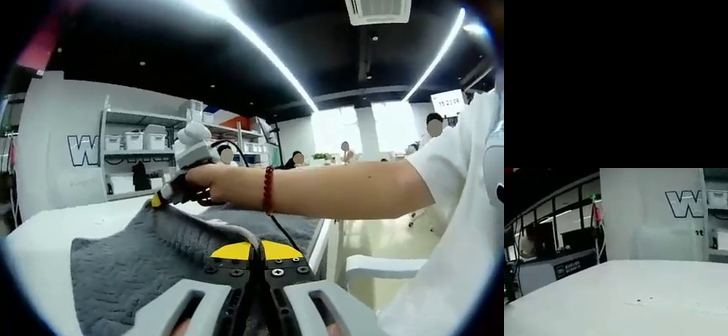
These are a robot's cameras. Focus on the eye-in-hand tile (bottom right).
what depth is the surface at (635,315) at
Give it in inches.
12.3 in
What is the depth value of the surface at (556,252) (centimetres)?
265.9 cm
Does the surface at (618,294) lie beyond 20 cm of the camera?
Yes
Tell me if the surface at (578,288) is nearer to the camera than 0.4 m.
No
